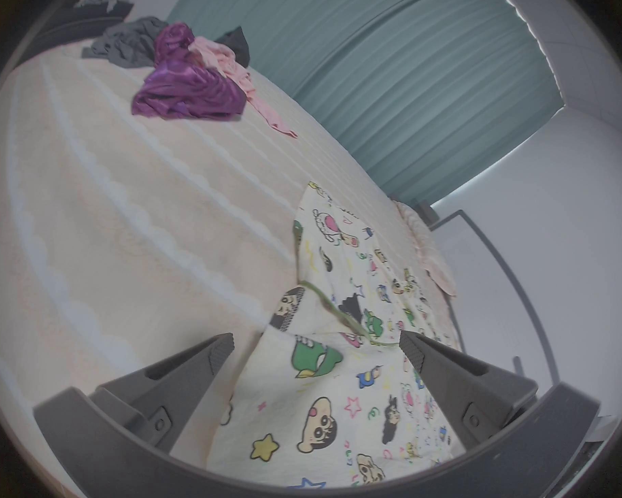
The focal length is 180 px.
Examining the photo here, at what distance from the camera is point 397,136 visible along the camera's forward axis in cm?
118.6

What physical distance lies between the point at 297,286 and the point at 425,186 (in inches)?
71.32

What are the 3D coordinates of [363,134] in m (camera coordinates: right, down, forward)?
(0.419, -0.922, 1.223)

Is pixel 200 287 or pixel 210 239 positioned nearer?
pixel 200 287

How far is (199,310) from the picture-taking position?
106mm

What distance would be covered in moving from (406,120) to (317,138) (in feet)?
3.333

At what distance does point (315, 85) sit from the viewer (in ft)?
3.321

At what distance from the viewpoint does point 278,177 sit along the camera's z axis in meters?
0.272

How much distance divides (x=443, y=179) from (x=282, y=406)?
195.8 cm

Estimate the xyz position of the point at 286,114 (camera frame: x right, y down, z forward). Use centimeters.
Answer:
(-9.4, -50.2, 55.6)

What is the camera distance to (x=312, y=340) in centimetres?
14.3

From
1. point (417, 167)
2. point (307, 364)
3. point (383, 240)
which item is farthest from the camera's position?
point (417, 167)

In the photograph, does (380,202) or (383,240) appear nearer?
(383,240)

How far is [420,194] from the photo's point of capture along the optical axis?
1.510 metres

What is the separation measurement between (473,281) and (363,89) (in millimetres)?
1519

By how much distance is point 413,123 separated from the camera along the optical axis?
3.566 ft

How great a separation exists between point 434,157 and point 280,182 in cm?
165.1

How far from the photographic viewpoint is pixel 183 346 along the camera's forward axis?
0.283 feet

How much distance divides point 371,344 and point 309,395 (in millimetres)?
122

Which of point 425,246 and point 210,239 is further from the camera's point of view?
point 425,246

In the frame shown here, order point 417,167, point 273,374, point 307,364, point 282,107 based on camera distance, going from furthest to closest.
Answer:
point 417,167, point 282,107, point 307,364, point 273,374

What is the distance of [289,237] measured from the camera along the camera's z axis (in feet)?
0.698

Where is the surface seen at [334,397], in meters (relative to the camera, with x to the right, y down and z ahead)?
(0.020, 0.130, 0.124)
